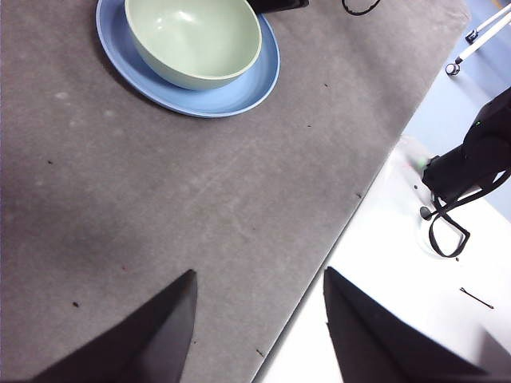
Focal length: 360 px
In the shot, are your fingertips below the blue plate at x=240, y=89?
yes
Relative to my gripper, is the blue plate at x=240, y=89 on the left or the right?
left
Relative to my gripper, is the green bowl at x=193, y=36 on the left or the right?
left
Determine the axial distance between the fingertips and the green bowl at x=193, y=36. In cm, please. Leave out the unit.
36.2
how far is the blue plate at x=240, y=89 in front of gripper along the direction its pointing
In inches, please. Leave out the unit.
13.2
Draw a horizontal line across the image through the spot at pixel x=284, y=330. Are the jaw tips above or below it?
above
